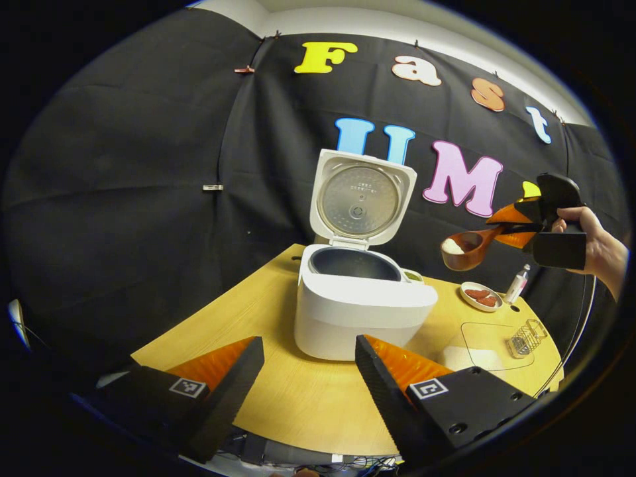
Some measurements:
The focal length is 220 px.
**Question:** Work out whether the dark inner pot near (x=354, y=264) or the white rice cooker near (x=359, y=311) is the more distant one.
**Answer:** The dark inner pot.

**Question:** Depth-wise, point (x=137, y=199) or point (x=324, y=130): which comes first?
**Answer:** Point (x=137, y=199).

**Question:** What's the range from the camera to point (x=351, y=149)? Roughly is fine.
**Answer:** 31 inches.

**Question:** point (x=457, y=227) further from lens than point (x=141, y=323)
(yes/no)
**Answer:** Yes.

**Question:** Point (x=439, y=375) or point (x=448, y=193): which one is farther away from the camera?
**Answer:** Point (x=448, y=193).

